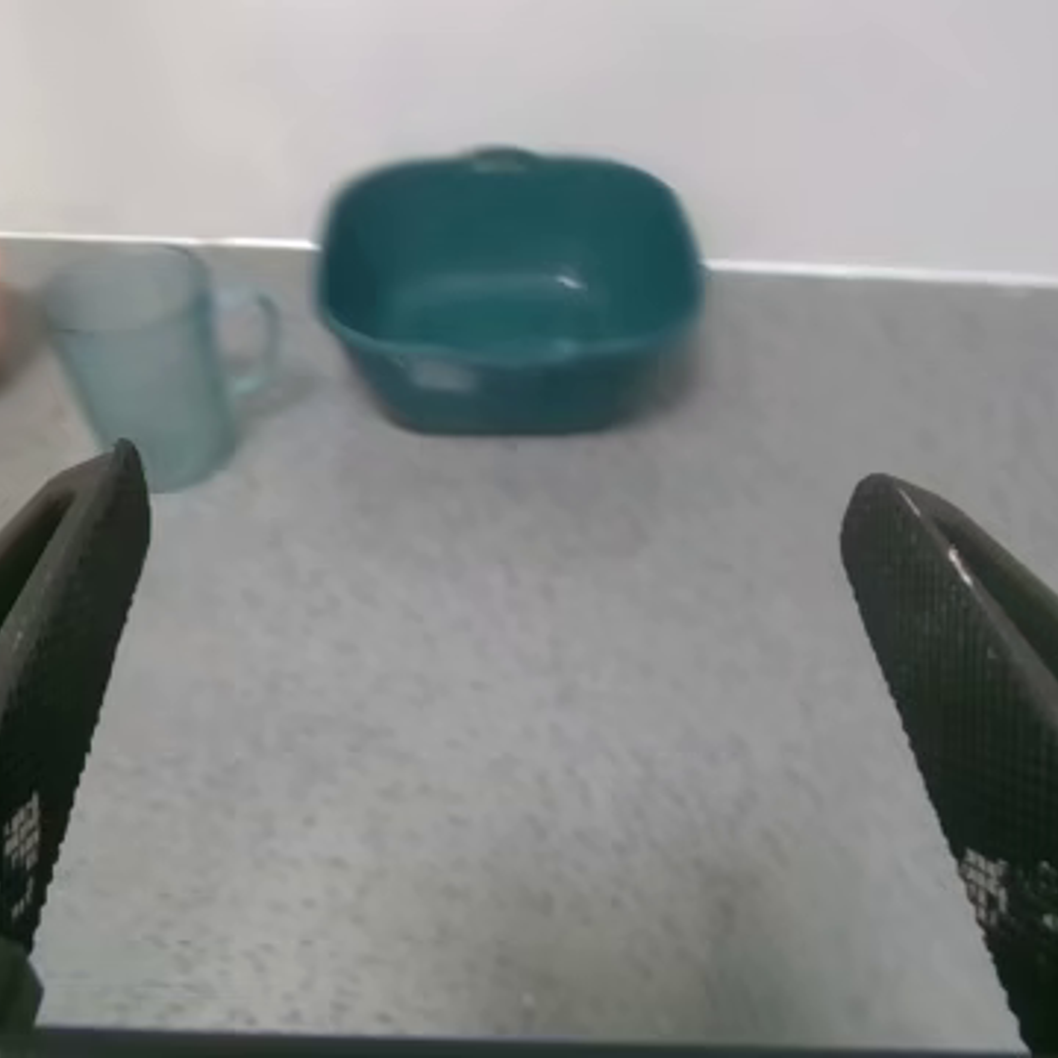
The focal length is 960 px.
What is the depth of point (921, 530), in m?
0.11
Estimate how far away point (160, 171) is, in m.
0.67
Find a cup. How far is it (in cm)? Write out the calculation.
Position in the image: (145, 392)
Endpoints: (44, 297), (232, 406)
Apparent span = √((232 - 44)² + (406 - 297)²) = 217 px
Real span ≈ 10.8 cm
Depth = focal length · real span / apparent span = 960 · 10.8 / 217 = 47.8 cm
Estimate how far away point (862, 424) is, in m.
0.54
